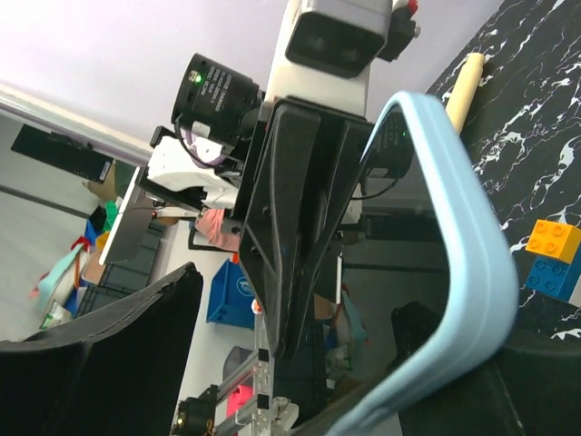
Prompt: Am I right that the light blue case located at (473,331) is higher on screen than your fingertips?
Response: no

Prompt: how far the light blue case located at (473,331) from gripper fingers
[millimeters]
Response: 95 mm

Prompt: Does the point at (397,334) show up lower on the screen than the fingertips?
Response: yes

